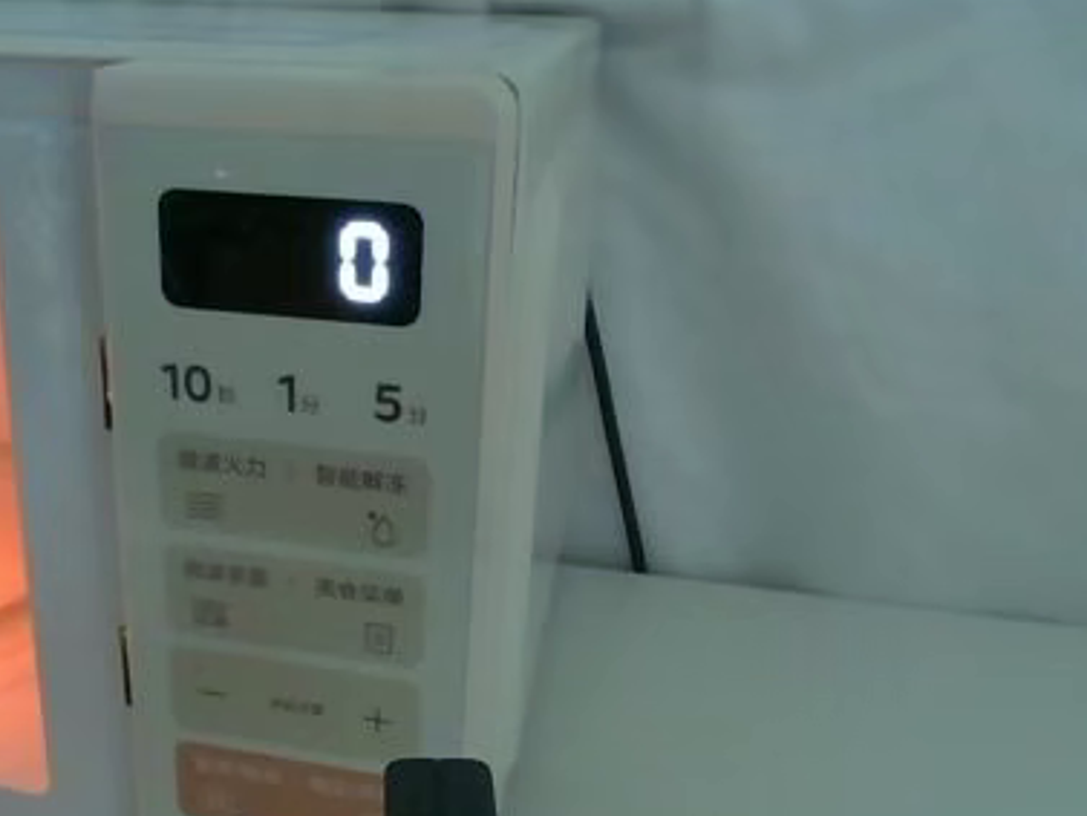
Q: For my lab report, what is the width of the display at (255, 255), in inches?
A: Maybe 0.9 in.
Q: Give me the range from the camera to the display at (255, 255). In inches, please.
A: The camera is 8.6 in from the display at (255, 255).
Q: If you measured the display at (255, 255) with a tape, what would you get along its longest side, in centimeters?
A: About 5.1 cm, I think.
